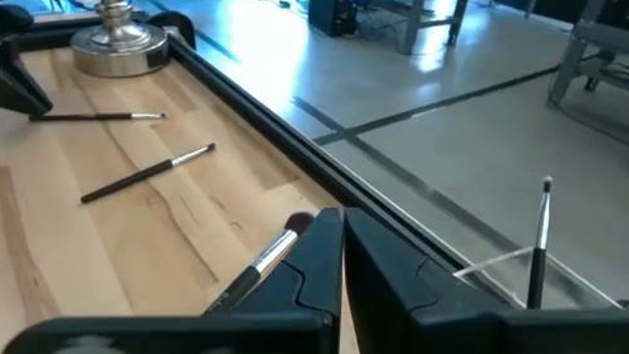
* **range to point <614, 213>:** 177.4 cm
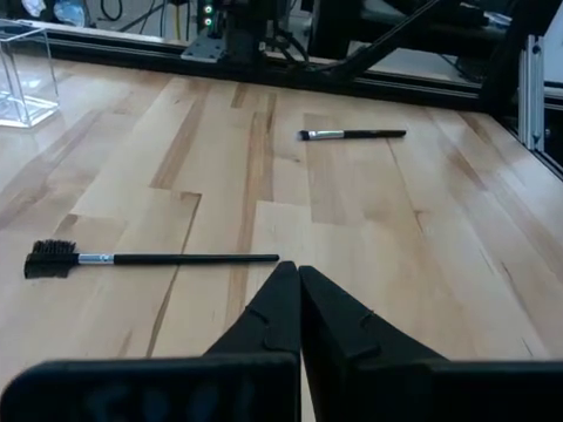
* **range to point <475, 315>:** 23.8 cm
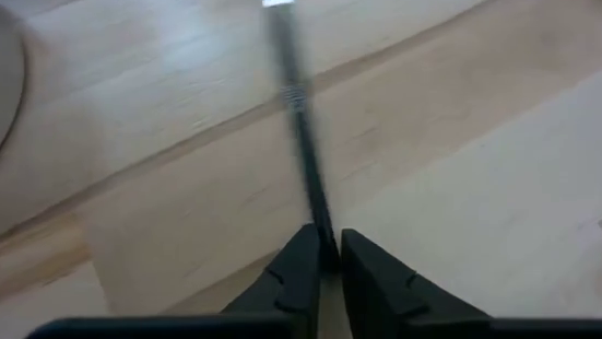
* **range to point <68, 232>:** 10.7 cm
